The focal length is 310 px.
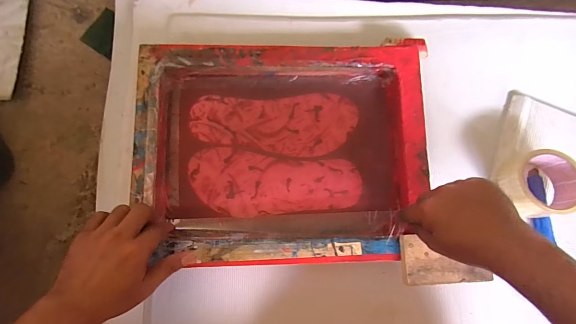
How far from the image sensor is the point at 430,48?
1.667 ft

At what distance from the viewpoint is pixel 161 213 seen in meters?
0.435

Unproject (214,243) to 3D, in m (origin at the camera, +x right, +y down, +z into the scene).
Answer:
(-0.099, 0.109, 0.417)

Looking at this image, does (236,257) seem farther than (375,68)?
No

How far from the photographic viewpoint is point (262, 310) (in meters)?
0.446

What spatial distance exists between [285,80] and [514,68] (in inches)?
15.14

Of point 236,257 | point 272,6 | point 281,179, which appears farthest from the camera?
point 272,6

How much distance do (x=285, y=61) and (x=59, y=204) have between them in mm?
424

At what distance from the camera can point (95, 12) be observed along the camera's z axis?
0.539 metres

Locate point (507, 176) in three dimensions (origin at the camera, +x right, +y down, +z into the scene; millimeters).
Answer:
(314, 20, 460)

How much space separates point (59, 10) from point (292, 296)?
0.617 meters

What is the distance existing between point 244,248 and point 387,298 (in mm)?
223

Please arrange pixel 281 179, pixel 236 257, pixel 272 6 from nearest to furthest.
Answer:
pixel 236 257 → pixel 281 179 → pixel 272 6

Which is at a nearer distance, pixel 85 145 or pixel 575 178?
pixel 575 178

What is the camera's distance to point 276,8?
511 mm

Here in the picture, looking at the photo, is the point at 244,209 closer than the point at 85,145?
Yes

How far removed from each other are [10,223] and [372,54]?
24.32 inches

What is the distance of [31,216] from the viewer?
1.591ft

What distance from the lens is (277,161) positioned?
1.536 ft

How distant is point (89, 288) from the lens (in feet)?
1.039

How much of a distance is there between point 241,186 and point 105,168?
206 millimetres

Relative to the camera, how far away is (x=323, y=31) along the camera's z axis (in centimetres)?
50.9

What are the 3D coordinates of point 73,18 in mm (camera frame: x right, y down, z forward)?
(-375, -252, 531)
